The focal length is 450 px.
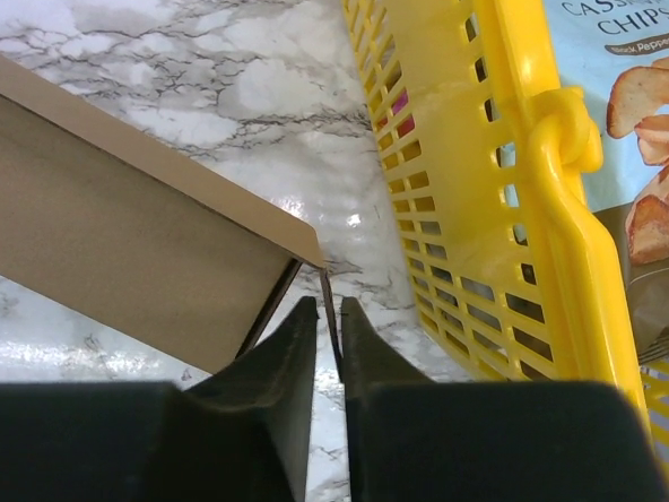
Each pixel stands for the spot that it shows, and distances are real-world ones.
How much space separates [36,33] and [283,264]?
282mm

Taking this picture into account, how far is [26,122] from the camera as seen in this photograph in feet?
0.48

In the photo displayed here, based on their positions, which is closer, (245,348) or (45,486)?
(45,486)

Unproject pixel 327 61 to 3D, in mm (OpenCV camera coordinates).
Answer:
(-6, -149, 348)

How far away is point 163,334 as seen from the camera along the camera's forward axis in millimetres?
162

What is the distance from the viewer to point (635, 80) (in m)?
0.19

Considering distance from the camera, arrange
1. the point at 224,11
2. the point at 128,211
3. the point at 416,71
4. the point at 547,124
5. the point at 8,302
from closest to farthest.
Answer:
1. the point at 547,124
2. the point at 128,211
3. the point at 416,71
4. the point at 8,302
5. the point at 224,11

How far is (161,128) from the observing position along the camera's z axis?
325 mm

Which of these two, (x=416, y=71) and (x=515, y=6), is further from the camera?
(x=416, y=71)

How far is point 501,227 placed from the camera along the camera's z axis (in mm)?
178

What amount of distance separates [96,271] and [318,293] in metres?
0.21

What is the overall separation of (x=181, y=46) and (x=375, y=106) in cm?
15.0

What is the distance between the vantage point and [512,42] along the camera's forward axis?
4.75 inches

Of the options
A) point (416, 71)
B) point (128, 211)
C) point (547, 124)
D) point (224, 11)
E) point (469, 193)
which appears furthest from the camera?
point (224, 11)

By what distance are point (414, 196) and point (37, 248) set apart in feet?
0.66

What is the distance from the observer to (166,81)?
325mm

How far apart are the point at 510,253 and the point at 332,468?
10.17 inches

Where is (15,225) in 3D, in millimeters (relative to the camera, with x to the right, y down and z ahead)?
(-107, -9, 150)

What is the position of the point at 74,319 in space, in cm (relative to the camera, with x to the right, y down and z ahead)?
(-18.4, 4.8, 31.6)

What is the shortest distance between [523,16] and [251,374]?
118 mm

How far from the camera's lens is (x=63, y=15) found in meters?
0.31

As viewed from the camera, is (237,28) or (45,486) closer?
(45,486)

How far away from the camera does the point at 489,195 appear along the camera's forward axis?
0.18 meters
